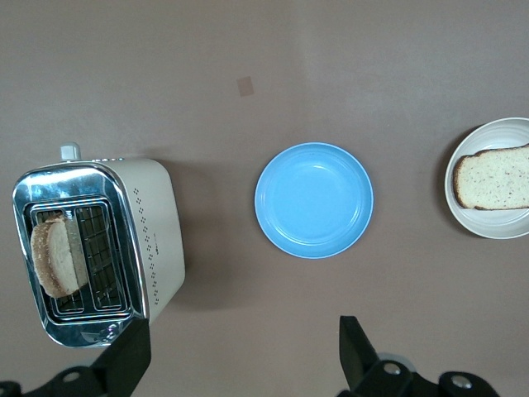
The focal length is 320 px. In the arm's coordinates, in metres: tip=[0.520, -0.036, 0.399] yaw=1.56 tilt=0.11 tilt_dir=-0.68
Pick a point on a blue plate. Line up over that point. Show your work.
Blue plate: at (315, 190)
Spot straight below the gripper: (277, 197)
Error right in the image ≈ 0.066 m
Error up in the image ≈ 0.011 m
Image right, in the arm's axes = (cos(yaw), sin(yaw)) = (cos(1.56), sin(1.56)) = (0.011, 1.000)
Image up, in the arm's axes = (-sin(yaw), cos(yaw)) = (-1.000, 0.011)
Move = error right × image right + error up × image up = 0.066 × (0.011, 1.000) + 0.011 × (-1.000, 0.011) = (-0.010, 0.066) m
New position = tip + move = (0.520, -0.036) + (-0.010, 0.066) = (0.510, 0.030) m
Distance to move = √((-0.010)² + 0.066²) = 0.067 m
Already lined up (within 0.02 m)? 0.067 ≥ 0.02, so no
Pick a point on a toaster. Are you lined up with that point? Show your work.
Toaster: at (118, 200)
Spot straight below the gripper: (277, 197)
Error right in the image ≈ -0.189 m
Error up in the image ≈ 0.026 m
Image right, in the arm's axes = (cos(yaw), sin(yaw)) = (cos(1.56), sin(1.56)) = (0.011, 1.000)
Image up, in the arm's axes = (-sin(yaw), cos(yaw)) = (-1.000, 0.011)
Move = error right × image right + error up × image up = -0.189 × (0.011, 1.000) + 0.026 × (-1.000, 0.011) = (-0.028, -0.189) m
New position = tip + move = (0.520, -0.036) + (-0.028, -0.189) = (0.492, -0.225) m
Distance to move = √((-0.028)² + (-0.189)²) = 0.191 m
Lined up (within 0.02 m)? 0.191 ≥ 0.02, so no
